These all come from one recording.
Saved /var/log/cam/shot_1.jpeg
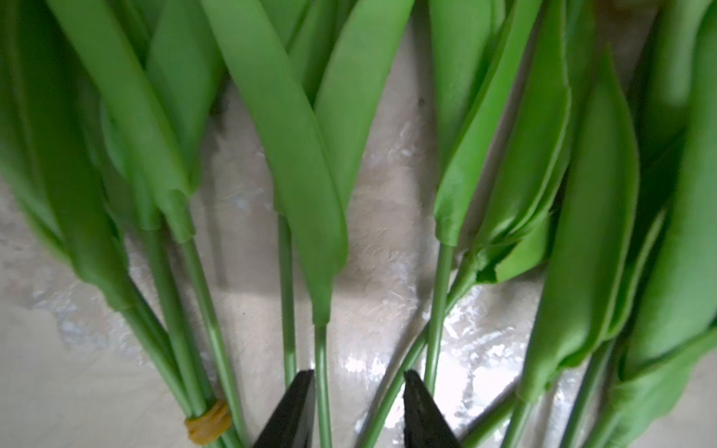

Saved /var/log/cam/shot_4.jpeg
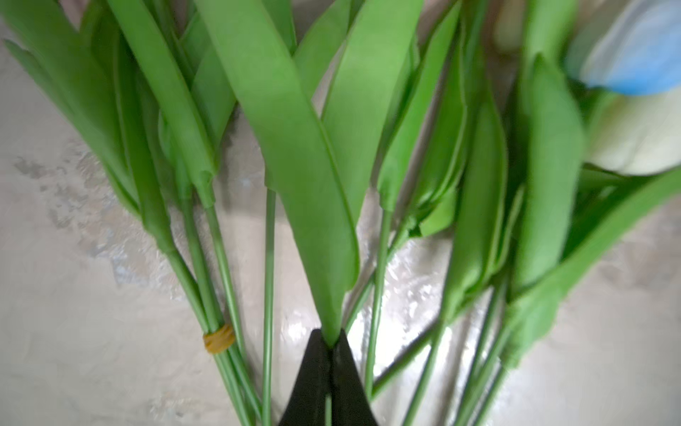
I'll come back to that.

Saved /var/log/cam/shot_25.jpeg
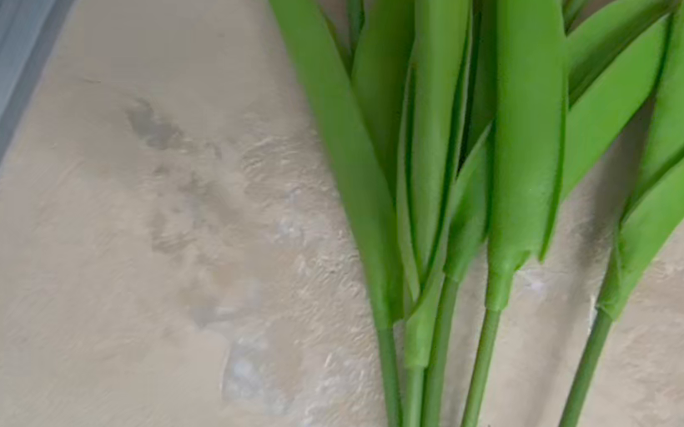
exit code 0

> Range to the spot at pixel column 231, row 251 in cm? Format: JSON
{"value_cm": 18.2}
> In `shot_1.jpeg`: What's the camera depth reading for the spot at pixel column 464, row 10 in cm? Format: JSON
{"value_cm": 8.3}
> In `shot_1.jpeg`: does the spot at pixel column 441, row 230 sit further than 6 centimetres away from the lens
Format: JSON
{"value": true}
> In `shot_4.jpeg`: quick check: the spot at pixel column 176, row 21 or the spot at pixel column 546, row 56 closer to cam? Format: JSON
{"value": "spot at pixel column 546, row 56"}
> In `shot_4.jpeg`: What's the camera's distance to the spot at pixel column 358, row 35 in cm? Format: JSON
{"value_cm": 9.9}
